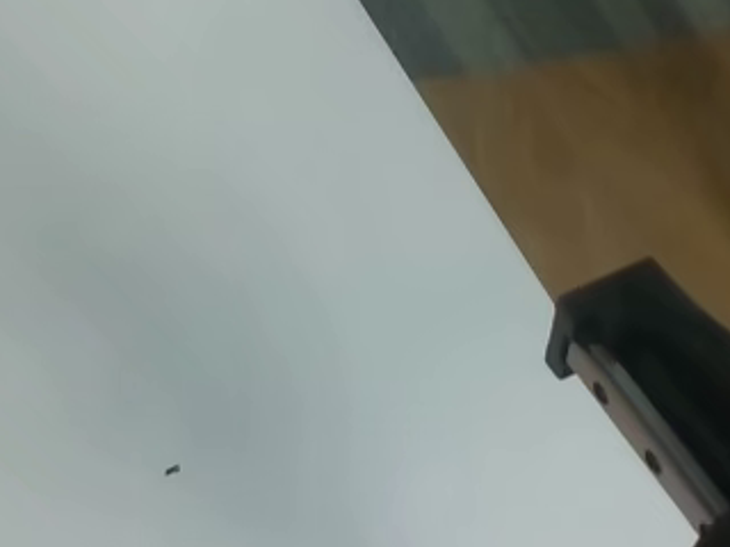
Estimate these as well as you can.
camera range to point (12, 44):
48.7 cm.
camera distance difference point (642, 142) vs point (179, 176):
212.6 cm.
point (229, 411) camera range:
46.6 cm.
